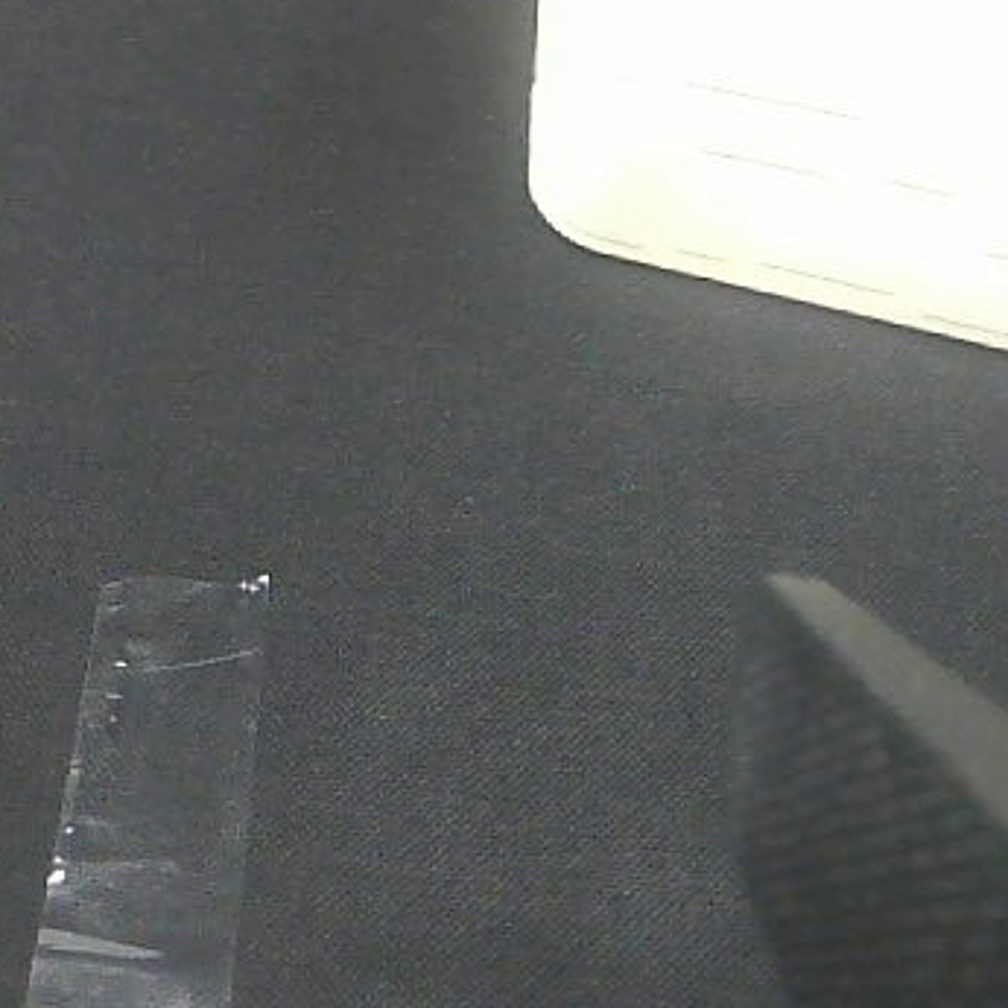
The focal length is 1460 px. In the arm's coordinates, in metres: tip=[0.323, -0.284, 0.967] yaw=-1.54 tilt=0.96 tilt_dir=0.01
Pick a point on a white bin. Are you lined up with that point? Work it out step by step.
White bin: at (889, 36)
Spot straight below the gripper: below the image
Error right in the image ≈ 0.141 m
Error up in the image ≈ 0.205 m
Image right, in the arm's axes = (cos(yaw), sin(yaw)) = (cos(-1.54), sin(-1.54)) = (0.031, -1.000)
Image up, in the arm's axes = (-sin(yaw), cos(yaw)) = (1.000, 0.031)
Move = error right × image right + error up × image up = 0.141 × (0.031, -1.000) + 0.205 × (1.000, 0.031) = (0.209, -0.135) m
New position = tip + move = (0.323, -0.284) + (0.209, -0.135) = (0.532, -0.419) m
Length of the move = √(0.209² + (-0.135)²) = 0.249 m
Lined up (within 0.02 m)? 0.249 ≥ 0.02, so no
